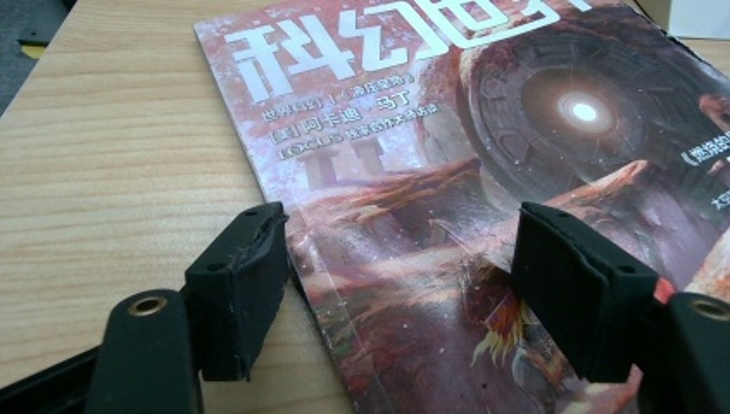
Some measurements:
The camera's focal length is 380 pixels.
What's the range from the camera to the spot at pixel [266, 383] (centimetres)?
roughly 9.4 cm
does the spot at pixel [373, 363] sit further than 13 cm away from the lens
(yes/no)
no
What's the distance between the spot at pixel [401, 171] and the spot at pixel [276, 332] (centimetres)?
roughly 5.5 cm
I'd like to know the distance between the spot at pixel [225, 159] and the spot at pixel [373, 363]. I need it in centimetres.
roughly 8.3 cm
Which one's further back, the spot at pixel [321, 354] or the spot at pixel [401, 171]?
the spot at pixel [401, 171]
